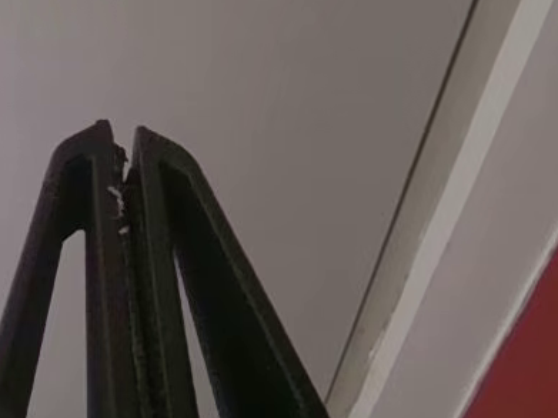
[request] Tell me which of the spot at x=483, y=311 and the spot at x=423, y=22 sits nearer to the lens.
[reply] spot at x=423, y=22
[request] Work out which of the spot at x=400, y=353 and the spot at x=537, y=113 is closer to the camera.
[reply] spot at x=537, y=113
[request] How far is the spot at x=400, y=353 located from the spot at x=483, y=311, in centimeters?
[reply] 9
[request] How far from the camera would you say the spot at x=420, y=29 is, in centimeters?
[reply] 79
